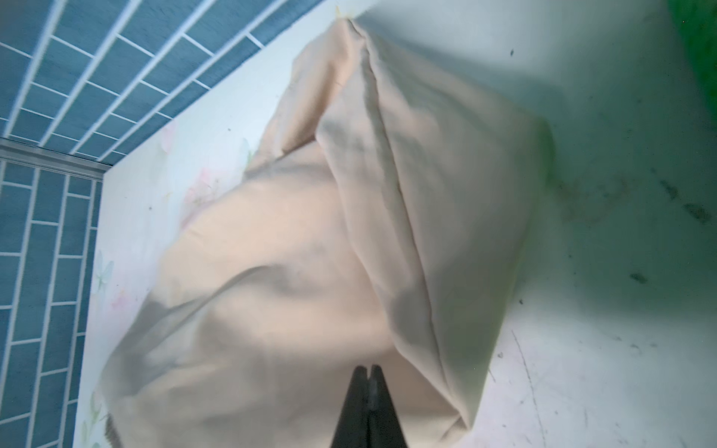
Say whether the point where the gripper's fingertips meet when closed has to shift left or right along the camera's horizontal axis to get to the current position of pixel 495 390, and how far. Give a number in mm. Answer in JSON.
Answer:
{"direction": "right", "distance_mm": 70}

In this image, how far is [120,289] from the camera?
0.431m

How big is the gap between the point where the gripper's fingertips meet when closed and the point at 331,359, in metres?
0.041

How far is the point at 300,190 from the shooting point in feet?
0.482

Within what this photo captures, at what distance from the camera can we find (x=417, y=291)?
103mm

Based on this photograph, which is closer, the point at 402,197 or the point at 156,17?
the point at 402,197

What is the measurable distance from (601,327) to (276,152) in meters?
0.206

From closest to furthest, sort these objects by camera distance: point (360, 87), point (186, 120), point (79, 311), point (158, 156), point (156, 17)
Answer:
point (360, 87) → point (156, 17) → point (186, 120) → point (158, 156) → point (79, 311)

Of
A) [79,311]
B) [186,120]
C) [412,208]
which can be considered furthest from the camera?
[79,311]

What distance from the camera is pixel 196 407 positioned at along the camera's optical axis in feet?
0.449

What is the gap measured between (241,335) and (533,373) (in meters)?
0.158

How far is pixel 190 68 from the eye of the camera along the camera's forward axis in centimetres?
34.3

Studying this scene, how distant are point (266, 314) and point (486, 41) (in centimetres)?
20.4

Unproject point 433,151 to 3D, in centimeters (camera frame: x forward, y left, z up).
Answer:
(11.4, -3.1, 3.4)

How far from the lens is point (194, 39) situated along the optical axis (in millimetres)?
306

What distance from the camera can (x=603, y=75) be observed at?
0.124 metres

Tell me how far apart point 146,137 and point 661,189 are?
27.29 inches

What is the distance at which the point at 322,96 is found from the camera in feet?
0.581

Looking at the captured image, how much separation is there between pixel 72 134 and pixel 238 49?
1.349 ft

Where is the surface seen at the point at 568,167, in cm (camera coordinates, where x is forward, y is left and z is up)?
(12.8, -10.3, 3.1)

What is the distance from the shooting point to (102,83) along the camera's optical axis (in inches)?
14.14

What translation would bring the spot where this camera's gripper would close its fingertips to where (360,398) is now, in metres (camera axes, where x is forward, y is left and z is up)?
(-0.021, 0.000, 0.005)

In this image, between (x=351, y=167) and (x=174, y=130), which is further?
(x=174, y=130)

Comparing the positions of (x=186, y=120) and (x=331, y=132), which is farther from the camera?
(x=186, y=120)

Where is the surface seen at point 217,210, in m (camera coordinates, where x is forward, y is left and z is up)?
(0.169, 0.099, 0.014)

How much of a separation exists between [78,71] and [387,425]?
53.9cm

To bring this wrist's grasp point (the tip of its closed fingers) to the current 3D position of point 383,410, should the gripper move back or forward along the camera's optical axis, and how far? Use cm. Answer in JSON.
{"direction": "back", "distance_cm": 2.4}
